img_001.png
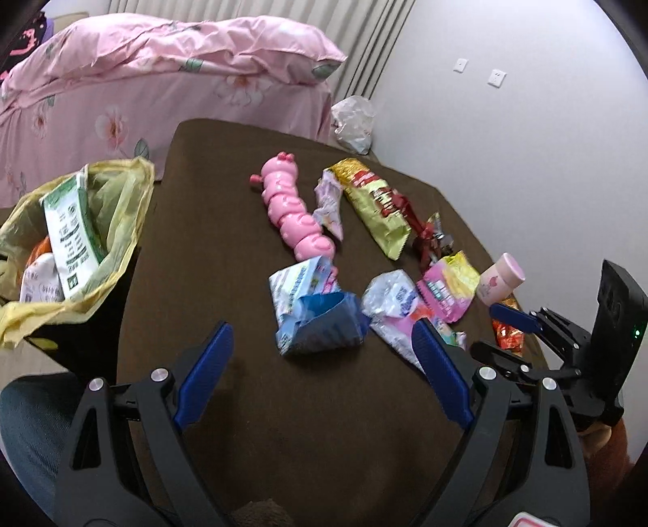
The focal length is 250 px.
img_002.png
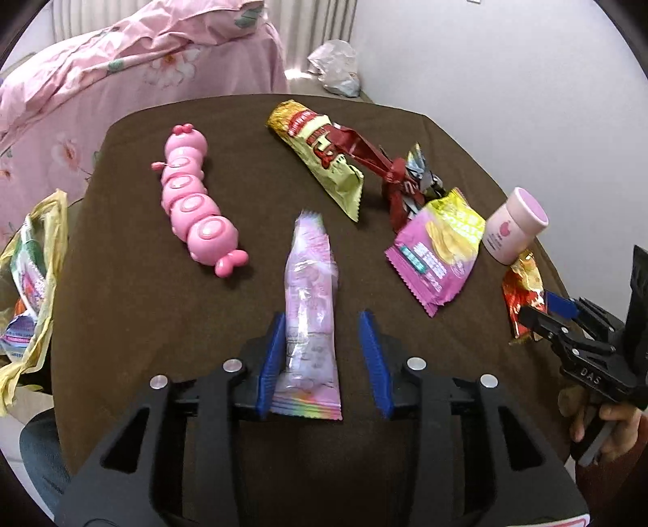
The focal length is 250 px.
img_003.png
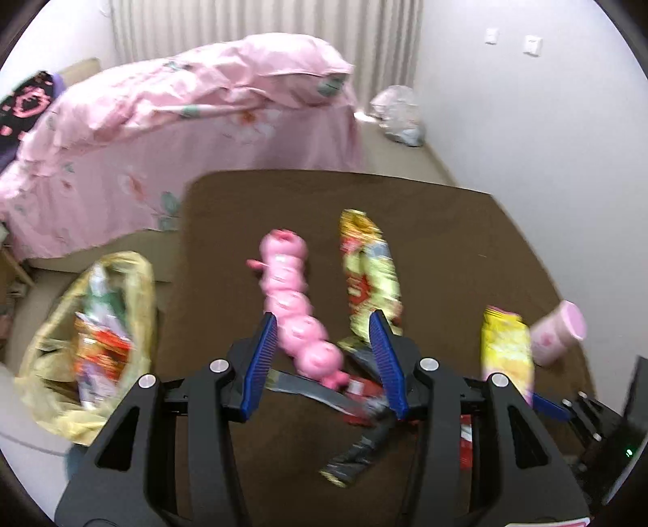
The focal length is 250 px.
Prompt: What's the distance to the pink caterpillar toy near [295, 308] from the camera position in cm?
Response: 18.6 cm

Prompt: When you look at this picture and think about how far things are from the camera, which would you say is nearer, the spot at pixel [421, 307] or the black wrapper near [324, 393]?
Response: the black wrapper near [324, 393]

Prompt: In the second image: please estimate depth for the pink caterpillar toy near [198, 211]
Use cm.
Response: 13.6 cm

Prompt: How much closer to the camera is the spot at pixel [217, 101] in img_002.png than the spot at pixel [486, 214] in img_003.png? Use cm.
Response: 9.4 cm

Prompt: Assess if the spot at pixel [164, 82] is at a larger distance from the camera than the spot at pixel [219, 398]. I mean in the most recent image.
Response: yep

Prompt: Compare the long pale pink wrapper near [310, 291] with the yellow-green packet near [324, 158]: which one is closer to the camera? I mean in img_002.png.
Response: the long pale pink wrapper

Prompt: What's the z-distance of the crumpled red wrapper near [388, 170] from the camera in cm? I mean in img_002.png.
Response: 18.4 cm

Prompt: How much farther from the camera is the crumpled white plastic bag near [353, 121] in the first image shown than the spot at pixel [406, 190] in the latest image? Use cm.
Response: 128.3 cm

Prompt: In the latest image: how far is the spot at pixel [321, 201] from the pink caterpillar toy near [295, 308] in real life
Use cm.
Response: 17.2 cm

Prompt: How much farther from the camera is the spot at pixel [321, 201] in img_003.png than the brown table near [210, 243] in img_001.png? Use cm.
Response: 13.7 cm

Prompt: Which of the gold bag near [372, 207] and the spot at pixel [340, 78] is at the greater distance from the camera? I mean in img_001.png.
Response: the spot at pixel [340, 78]

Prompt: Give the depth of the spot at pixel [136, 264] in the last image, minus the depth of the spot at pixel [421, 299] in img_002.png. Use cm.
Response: 5.5 cm

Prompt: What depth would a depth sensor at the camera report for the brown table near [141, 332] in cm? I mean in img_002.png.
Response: 11.0 cm

